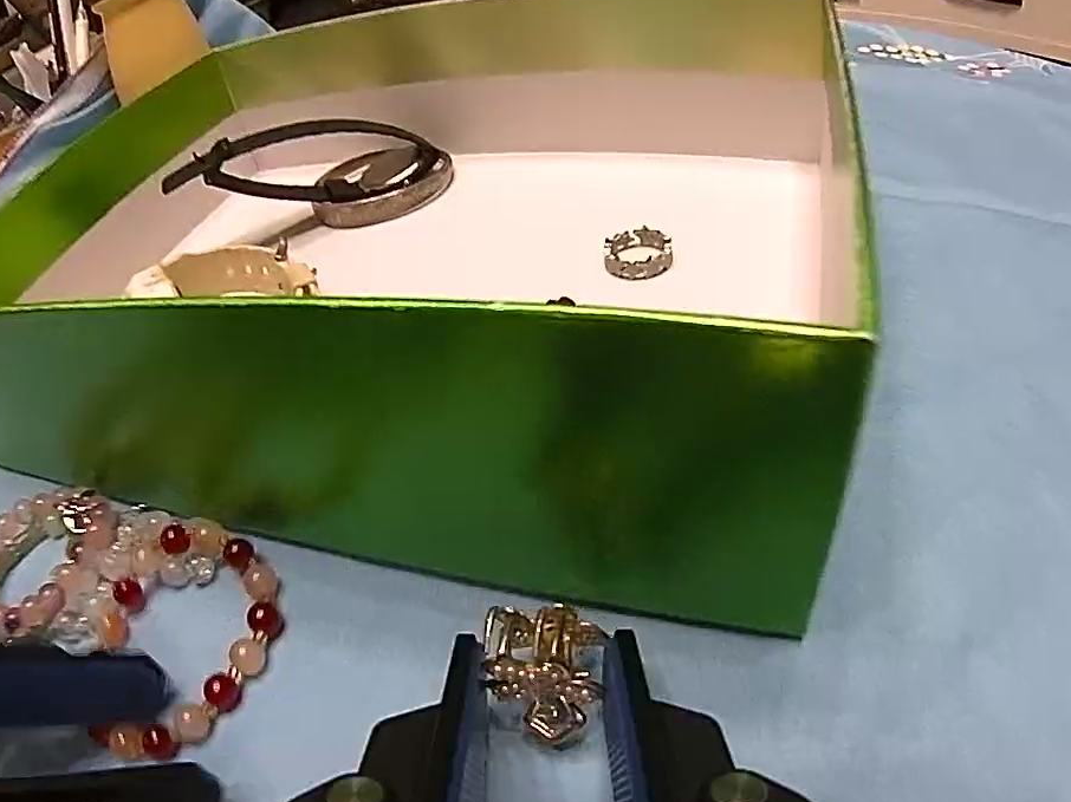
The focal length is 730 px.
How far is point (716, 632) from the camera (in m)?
0.137
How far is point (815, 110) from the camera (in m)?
0.232
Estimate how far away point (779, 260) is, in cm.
21.1
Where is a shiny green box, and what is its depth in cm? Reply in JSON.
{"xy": [443, 436], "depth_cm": 11.4}
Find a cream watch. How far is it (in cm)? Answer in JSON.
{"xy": [231, 276], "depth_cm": 22.8}
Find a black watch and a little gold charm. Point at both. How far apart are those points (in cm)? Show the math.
Black watch: at (349, 176), depth: about 28.4 cm
Little gold charm: at (550, 690), depth: about 12.7 cm
Difference across the image: about 18.5 cm
Depth difference = 28.4 - 12.7 = 15.7 cm
Distance = sqrt(difference across the image^2 + depth difference^2) = sqrt(18.5^2 + 15.7^2) = 24.3 cm
